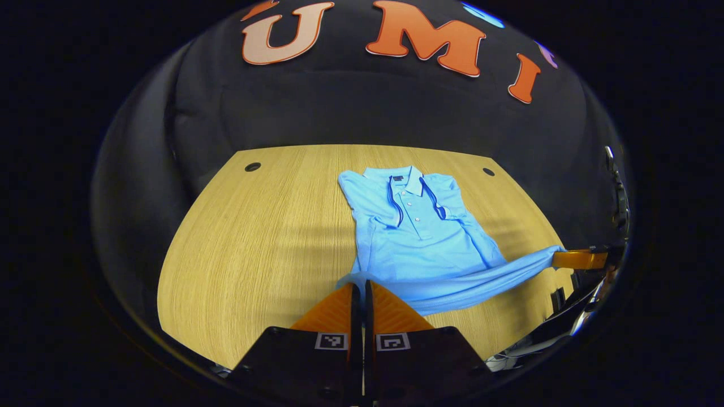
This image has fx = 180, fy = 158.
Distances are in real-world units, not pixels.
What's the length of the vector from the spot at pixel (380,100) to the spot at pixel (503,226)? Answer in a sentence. The distance is about 54.9 cm.
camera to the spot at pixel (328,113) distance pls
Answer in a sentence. The depth is 49.3 cm.
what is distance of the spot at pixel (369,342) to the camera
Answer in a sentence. It's 6.6 cm away.
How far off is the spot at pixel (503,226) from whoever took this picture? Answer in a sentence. The spot at pixel (503,226) sits about 37.5 cm away.
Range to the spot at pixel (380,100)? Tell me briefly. Roughly 46.3 cm.
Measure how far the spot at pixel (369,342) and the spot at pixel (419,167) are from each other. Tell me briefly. 55.8 cm or so.
